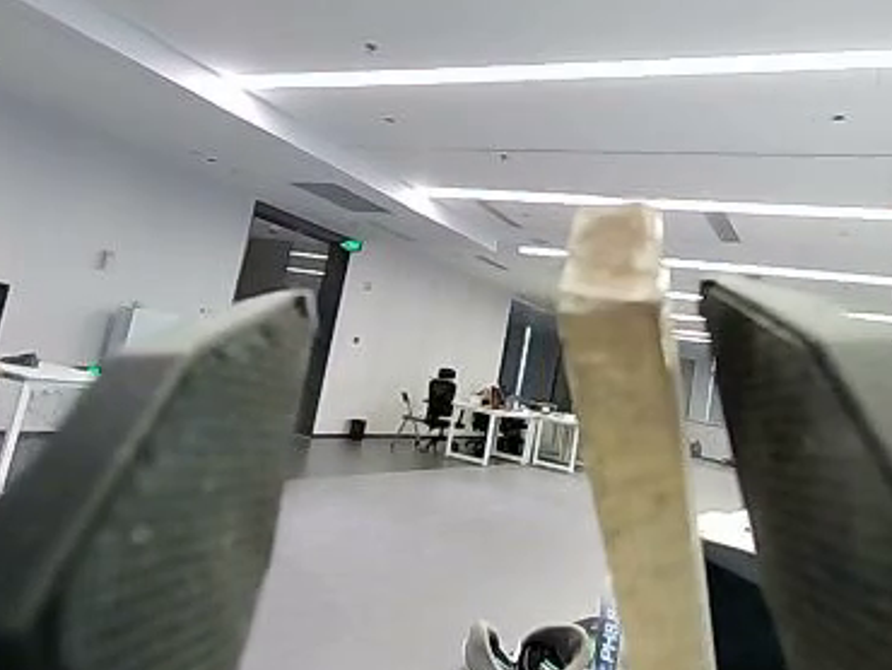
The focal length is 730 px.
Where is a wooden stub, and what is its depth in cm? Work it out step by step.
Pixel: (625, 379)
Opposite edges: (588, 473), (686, 461)
Span in pixels = √((686 - 588)² + (473 - 461)²) = 99 px
True span ≈ 1.4 cm
Depth = focal length · true span / span in pixels = 730 · 1.4 / 99 = 10.3 cm
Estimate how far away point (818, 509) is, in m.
0.071
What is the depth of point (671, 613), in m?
0.120
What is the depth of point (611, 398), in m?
0.099
